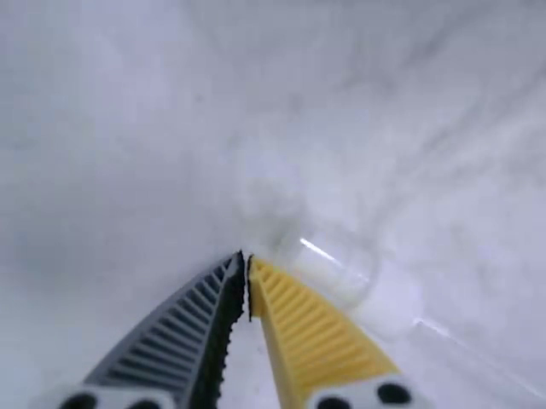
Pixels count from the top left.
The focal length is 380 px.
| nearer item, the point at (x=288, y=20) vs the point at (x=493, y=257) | the point at (x=288, y=20) |
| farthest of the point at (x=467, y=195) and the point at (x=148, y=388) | the point at (x=467, y=195) |
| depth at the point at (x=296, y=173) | 126mm |
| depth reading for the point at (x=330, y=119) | 121mm |
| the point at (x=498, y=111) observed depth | 121mm |
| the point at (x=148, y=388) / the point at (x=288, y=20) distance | 102mm |
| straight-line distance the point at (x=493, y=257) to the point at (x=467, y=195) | 25mm |
